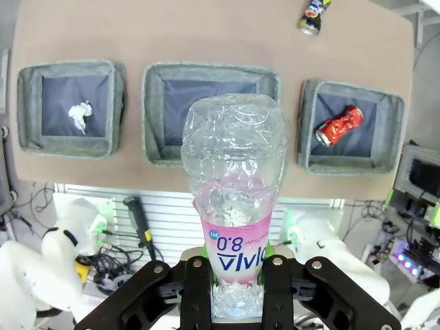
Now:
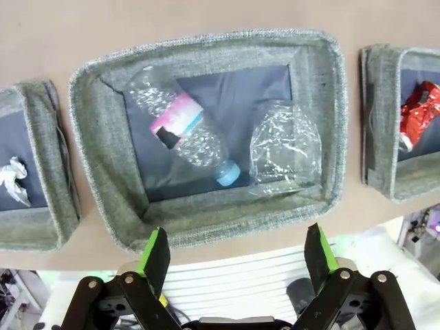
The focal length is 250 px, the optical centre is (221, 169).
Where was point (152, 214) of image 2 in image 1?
[165, 151]
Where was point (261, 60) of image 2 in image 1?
[241, 78]
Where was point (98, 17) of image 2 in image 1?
[159, 36]
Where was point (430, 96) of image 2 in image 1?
[350, 114]
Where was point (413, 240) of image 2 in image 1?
[373, 262]
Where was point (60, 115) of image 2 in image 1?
[125, 84]
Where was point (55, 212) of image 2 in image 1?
[112, 135]
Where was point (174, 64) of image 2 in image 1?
[195, 72]
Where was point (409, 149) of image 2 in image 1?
[327, 144]
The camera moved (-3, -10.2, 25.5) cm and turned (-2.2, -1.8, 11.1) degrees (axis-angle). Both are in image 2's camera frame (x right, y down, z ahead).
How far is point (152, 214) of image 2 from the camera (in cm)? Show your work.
Match in image 1: (165, 151)
Lens distortion: small
Corrected for the turn = (165, 151) rotated by (2.2, 1.8, -11.1) degrees = (170, 152)
Disparity in y = 152 − 214 = -62 px
Pixels from centre = 152 − 169 = -17 px
Depth = (focal length × move down − pixels from centre × move ahead) / disparity = (250 × (-10.2) − (-17) × 25.5) / (-62) = (-2550 − (-433.5)) / (-62) = -2116.5 / (-62) = 34.1 cm
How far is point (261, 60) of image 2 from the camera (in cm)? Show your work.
Match in image 1: (241, 78)
Lens distortion: too large to triangulate
Estimated depth ≈ 28.5 cm
